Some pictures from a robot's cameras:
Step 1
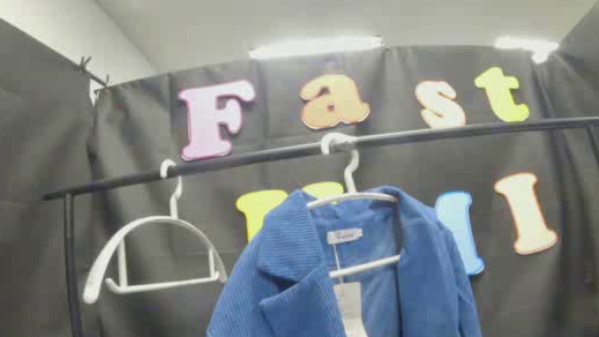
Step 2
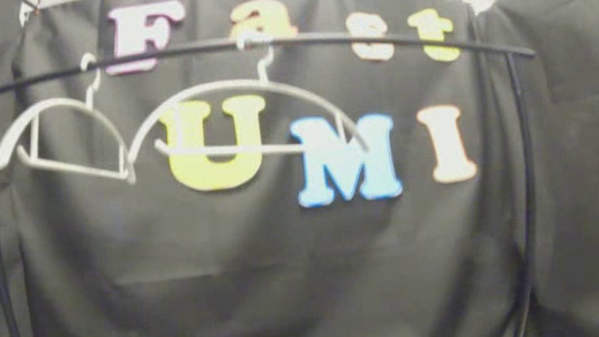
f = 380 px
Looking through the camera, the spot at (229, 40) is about 0.5 m away.
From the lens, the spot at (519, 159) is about 1.1 m away.
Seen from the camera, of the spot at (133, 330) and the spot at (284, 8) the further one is the spot at (284, 8).
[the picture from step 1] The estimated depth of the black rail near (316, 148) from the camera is 0.5 m.
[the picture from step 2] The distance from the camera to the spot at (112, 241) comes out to 1.0 m.
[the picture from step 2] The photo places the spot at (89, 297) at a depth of 0.9 m.
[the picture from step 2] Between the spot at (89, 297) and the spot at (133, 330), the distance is 0.2 m.
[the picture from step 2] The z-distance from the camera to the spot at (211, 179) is 1.0 m.
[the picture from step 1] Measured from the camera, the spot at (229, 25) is 2.8 m away.
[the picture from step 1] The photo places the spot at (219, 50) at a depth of 3.1 m.
